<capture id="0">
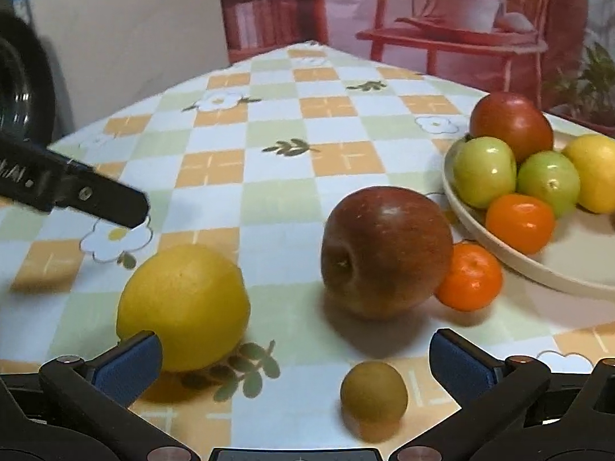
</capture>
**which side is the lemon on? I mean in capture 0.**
left

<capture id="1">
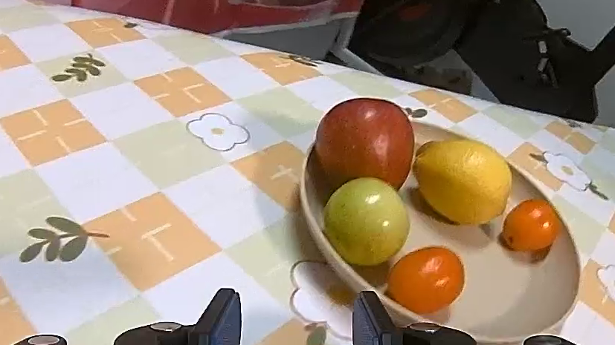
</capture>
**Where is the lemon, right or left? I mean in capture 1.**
right

